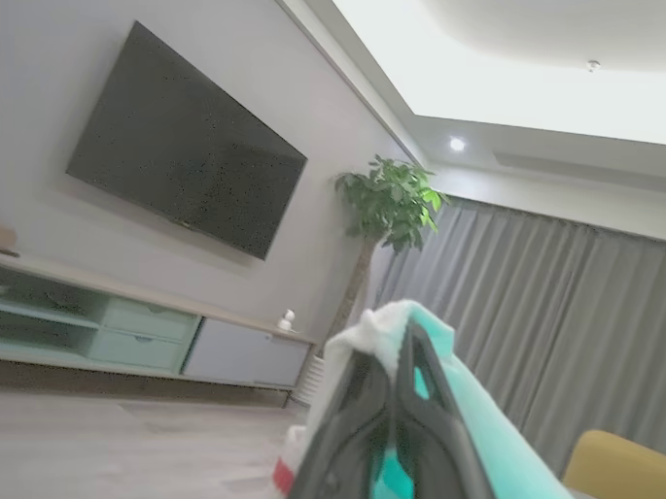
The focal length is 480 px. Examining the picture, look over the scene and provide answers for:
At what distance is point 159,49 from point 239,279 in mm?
1296

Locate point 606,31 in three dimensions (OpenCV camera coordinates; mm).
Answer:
(1309, -1052, 2263)

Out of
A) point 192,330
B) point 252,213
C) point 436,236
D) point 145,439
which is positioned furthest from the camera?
point 436,236

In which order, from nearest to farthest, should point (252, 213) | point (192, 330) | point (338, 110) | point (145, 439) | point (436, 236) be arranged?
point (145, 439)
point (192, 330)
point (252, 213)
point (338, 110)
point (436, 236)

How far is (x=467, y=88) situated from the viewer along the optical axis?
3189 mm

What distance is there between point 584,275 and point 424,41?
1960 millimetres

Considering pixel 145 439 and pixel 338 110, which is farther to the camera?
pixel 338 110

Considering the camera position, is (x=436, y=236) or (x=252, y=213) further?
(x=436, y=236)

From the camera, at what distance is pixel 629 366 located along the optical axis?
2988mm

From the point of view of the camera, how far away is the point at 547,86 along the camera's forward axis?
9.328 ft

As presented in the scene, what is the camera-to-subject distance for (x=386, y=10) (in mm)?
2953

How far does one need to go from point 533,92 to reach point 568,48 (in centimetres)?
45.1

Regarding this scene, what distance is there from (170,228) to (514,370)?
251.4 centimetres

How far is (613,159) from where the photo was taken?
10.326 ft

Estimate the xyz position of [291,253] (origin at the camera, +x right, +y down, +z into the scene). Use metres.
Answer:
(-0.275, 0.035, 3.308)

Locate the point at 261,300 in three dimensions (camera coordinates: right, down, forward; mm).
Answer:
(-463, 338, 3185)

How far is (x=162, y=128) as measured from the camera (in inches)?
95.22

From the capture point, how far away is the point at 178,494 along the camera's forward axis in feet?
5.173

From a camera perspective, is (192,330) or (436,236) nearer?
(192,330)

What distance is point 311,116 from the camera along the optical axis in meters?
3.180

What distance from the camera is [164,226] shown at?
2.595 m

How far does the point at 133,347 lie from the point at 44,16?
1.364 m

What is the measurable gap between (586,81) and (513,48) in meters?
0.443
